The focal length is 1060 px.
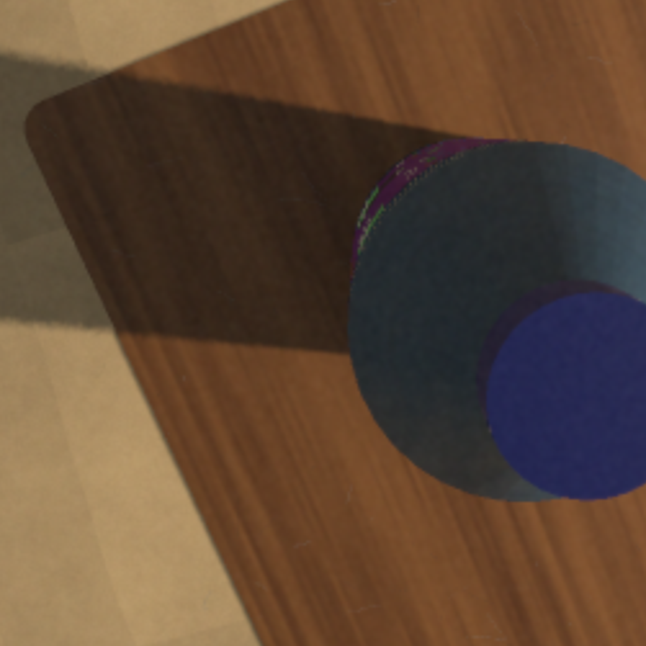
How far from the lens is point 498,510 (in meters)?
0.337

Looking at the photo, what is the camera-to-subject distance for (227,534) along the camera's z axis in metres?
0.341

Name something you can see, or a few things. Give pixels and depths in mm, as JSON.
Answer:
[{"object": "bottle", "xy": [557, 351], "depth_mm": 145}]

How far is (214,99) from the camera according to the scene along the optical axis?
1.042 ft

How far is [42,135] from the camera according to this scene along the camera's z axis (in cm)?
32.1

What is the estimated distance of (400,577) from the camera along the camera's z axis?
342 mm
